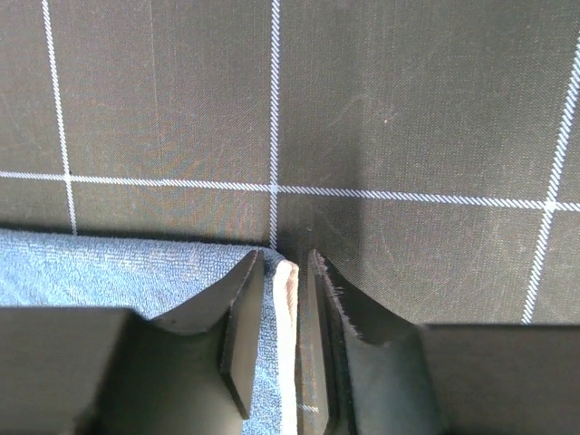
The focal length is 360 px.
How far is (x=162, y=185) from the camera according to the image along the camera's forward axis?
0.165 meters

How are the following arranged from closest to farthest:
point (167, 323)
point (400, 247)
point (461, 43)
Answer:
1. point (167, 323)
2. point (461, 43)
3. point (400, 247)

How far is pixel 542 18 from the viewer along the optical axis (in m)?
0.115

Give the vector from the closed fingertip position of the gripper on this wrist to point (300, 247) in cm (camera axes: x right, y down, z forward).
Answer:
(0.7, -0.5, 0.6)

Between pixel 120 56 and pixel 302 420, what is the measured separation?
19.2 centimetres

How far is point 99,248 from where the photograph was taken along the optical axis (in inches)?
6.57

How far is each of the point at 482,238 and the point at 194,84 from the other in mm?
132

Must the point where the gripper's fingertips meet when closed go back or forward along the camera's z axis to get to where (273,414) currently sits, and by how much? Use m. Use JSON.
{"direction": "forward", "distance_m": 0.020}

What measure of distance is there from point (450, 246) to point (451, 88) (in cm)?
6.0

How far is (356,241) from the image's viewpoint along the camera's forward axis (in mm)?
148

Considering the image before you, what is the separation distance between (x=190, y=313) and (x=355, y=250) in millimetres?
86

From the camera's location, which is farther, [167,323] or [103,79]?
[103,79]

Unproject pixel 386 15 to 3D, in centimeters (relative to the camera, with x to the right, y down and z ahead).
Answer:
(3.4, -7.2, 12.6)

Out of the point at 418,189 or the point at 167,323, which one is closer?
the point at 167,323

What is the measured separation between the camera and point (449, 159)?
0.433 feet

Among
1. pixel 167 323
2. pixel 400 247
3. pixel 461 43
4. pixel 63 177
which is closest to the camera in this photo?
pixel 167 323

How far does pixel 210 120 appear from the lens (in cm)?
15.2

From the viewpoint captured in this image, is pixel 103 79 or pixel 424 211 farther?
pixel 103 79

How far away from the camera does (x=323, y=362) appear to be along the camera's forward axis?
9.5cm

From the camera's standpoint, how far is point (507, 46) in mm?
119

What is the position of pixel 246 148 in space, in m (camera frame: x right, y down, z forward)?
(-0.019, -0.029, 0.151)

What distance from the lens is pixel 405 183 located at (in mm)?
138

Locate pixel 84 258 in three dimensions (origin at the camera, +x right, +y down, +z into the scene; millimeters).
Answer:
(-99, 20, 169)

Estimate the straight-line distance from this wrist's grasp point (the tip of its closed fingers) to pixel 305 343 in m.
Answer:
0.045

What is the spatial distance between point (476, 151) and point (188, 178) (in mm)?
119

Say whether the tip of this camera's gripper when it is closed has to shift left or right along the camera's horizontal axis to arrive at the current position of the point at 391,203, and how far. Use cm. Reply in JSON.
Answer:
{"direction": "right", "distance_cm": 4.2}

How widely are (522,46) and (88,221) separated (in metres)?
0.201
